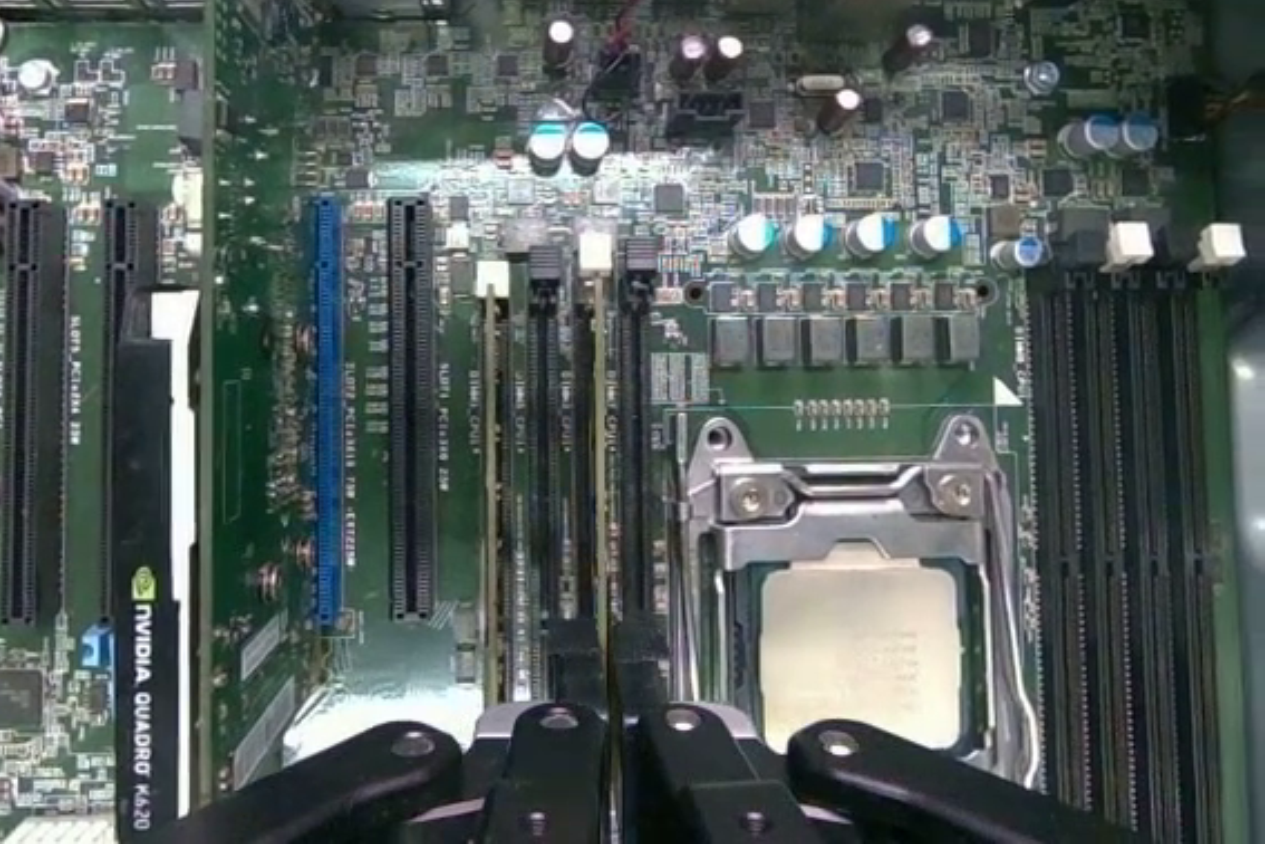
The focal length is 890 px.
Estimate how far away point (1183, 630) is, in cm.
19.6
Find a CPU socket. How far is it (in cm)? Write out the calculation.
Pixel: (853, 621)
Edges: (672, 602), (1020, 599)
Size in the image = √((1020 - 672)² + (602 - 599)²) = 348 px
Real size ≈ 7.9 cm
Depth = focal length × real size / size in the image = 890 × 7.9 / 348 = 20.2 cm
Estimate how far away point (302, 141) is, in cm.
17.3
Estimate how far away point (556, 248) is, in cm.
18.3
